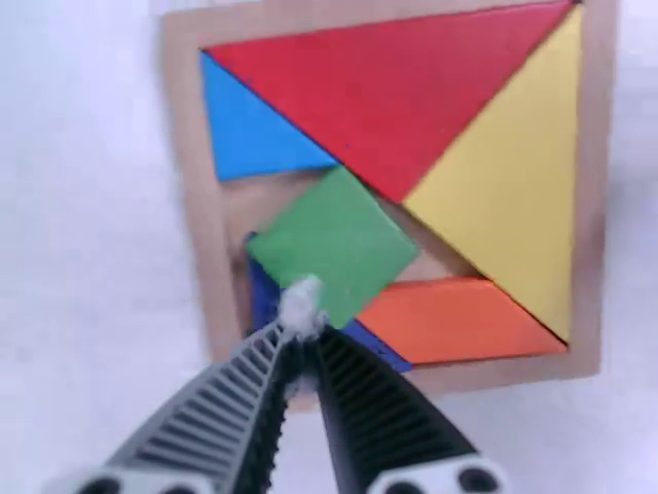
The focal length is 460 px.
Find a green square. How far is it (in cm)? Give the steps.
Location: (331, 245)
Opposite edges: (292, 205), (377, 295)
Size in pixels = √((377 − 292)² + (295 − 205)²) = 124 px
Real size ≈ 3.7 cm
Depth = focal length × real size ÷ size in pixels = 460 × 3.7 ÷ 124 = 13.7 cm
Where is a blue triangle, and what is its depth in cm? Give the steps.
Location: (247, 134)
Opposite edges: (216, 173), (270, 107)
Size in pixels = √((270 − 216)² + (173 − 107)²) = 85 px
Real size ≈ 2.5 cm
Depth = focal length × real size ÷ size in pixels = 460 × 2.5 ÷ 85 = 13.5 cm
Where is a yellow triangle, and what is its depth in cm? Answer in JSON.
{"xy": [514, 197], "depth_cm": 13.6}
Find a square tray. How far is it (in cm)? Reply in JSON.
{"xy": [183, 155], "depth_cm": 13.9}
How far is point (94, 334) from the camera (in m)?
0.154
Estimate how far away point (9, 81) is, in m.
0.136
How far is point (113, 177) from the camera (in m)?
0.142
